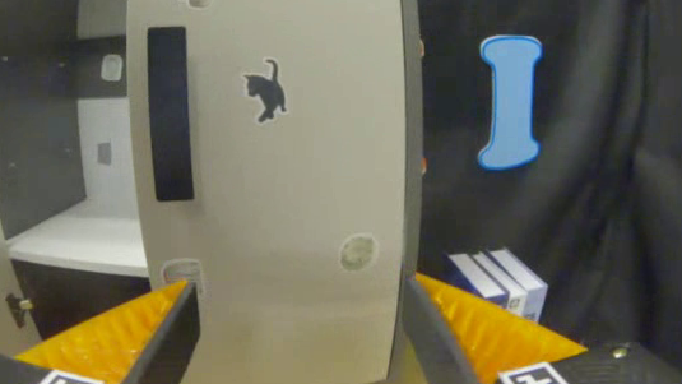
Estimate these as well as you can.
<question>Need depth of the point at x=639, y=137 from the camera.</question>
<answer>about 79.6 centimeters</answer>
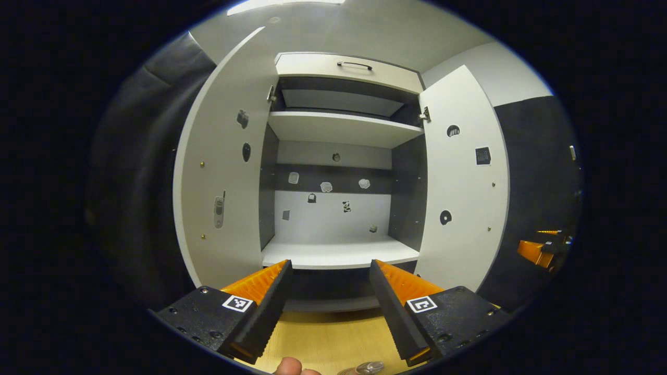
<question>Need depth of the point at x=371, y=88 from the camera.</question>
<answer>about 44.3 centimeters</answer>
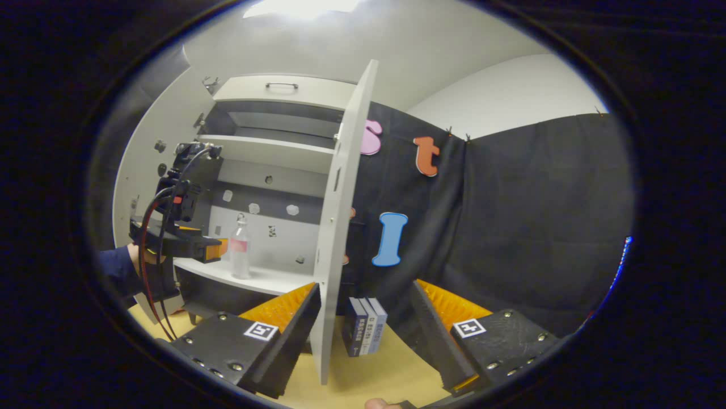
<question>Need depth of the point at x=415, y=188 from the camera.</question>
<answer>about 90.1 centimeters</answer>
